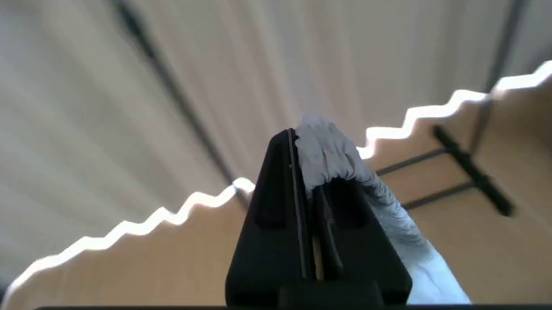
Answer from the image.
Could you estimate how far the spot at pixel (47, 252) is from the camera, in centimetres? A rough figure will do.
123 cm
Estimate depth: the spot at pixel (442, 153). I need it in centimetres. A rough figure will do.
109 cm
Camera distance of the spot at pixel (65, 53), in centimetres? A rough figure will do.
71 cm
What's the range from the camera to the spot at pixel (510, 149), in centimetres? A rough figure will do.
103 cm
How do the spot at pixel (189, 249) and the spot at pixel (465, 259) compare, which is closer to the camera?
The spot at pixel (465, 259)
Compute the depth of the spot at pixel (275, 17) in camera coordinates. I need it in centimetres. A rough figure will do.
75 cm
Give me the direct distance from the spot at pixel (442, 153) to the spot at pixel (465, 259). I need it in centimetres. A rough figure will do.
40 cm
